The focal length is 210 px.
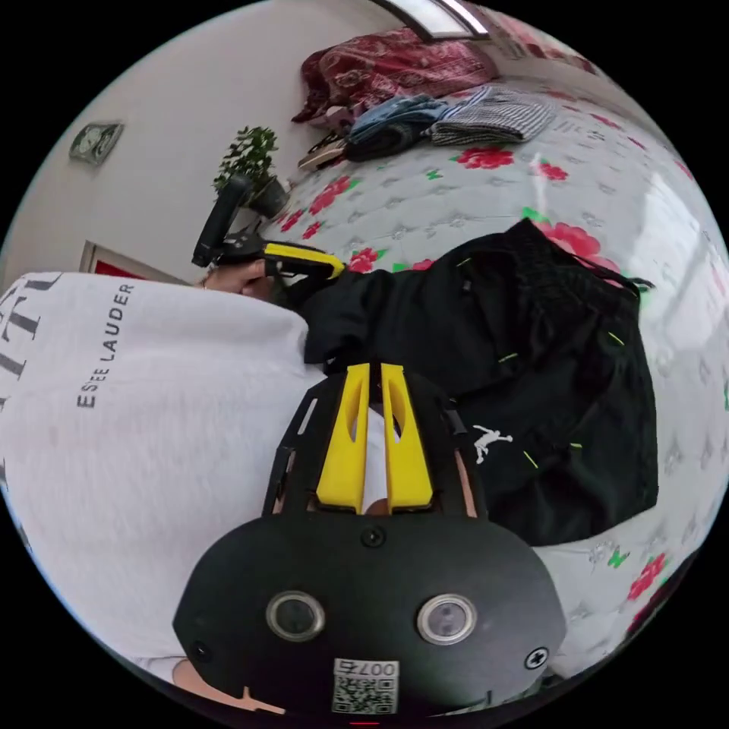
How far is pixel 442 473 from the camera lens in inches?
2.52

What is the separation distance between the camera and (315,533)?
4.5cm

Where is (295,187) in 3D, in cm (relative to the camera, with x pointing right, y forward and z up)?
(-39.9, 89.0, 105.1)

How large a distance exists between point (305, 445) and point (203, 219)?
4.852 ft

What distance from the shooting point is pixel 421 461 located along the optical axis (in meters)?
0.068

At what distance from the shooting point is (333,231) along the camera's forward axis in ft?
1.566

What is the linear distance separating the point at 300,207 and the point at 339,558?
1.012 metres

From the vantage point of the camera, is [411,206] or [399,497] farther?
[411,206]

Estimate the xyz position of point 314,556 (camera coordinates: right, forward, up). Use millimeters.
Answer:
(-13, 40, -44)

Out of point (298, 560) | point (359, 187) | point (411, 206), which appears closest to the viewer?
point (298, 560)

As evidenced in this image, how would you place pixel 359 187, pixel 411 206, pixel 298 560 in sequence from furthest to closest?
pixel 359 187 > pixel 411 206 > pixel 298 560

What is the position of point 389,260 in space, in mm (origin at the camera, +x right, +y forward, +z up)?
(42, 339, 198)

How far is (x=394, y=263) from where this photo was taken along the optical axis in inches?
12.97

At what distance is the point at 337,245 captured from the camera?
446mm

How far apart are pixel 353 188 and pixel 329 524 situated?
2.448ft

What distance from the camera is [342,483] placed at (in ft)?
0.208

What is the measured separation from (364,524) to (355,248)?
18.35 inches

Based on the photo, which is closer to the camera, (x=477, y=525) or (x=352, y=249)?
(x=477, y=525)

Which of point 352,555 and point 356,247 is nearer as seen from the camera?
point 352,555

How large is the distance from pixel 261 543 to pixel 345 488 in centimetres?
3.0

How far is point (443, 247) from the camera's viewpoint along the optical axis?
284mm

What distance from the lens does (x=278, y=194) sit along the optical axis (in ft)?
2.360

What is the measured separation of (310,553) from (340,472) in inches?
1.12
